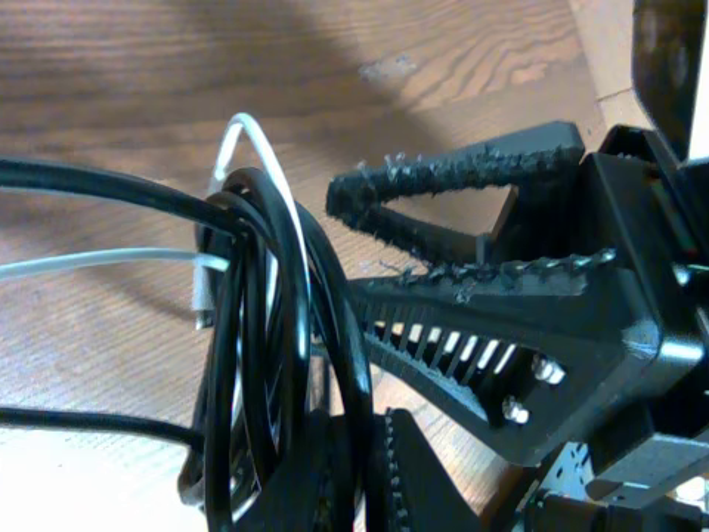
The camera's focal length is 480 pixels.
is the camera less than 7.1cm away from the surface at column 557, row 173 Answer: No
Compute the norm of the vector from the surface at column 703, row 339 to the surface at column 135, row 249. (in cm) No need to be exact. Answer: 27cm
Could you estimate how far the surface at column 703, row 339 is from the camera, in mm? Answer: 97mm
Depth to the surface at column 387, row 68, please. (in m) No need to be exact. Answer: 0.45m
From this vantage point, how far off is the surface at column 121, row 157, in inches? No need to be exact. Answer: 11in
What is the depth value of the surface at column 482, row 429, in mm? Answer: 130mm
